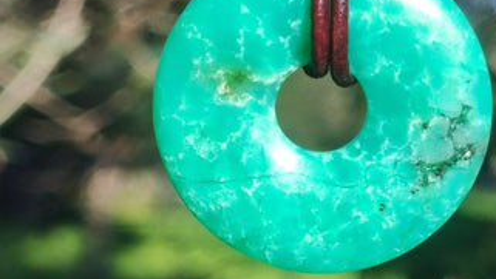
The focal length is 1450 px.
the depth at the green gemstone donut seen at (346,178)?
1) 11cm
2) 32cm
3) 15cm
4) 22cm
3)
